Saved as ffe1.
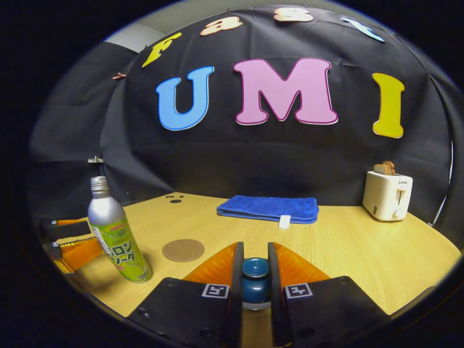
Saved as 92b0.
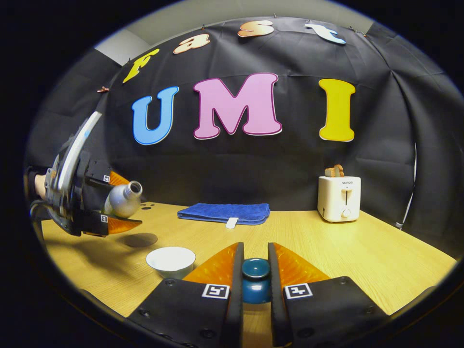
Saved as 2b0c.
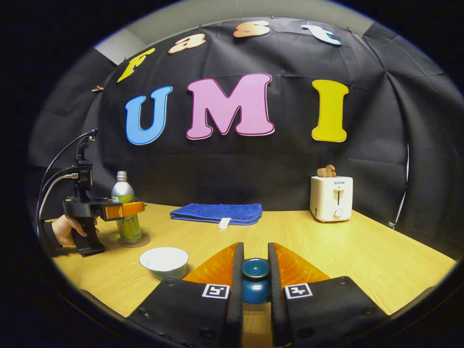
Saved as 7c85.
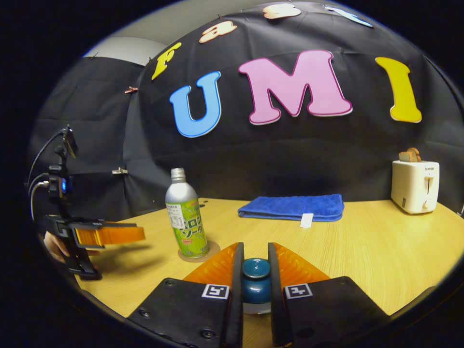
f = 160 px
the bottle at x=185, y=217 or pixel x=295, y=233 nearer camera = bottle at x=185, y=217
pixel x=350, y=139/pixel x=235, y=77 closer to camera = pixel x=350, y=139
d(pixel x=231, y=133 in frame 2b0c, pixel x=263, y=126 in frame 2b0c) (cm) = 13.2
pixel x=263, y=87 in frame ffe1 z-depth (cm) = 48.4
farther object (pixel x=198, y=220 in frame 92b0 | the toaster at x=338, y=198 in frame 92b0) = pixel x=198, y=220 in frame 92b0
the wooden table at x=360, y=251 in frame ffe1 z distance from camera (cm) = 20.6
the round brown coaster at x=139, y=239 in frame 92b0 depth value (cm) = 34.5
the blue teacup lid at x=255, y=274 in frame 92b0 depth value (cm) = 8.5
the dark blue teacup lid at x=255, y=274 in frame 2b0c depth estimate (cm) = 8.5
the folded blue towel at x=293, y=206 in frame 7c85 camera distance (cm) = 48.6
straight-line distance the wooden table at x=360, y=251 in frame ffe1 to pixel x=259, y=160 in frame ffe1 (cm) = 49.4
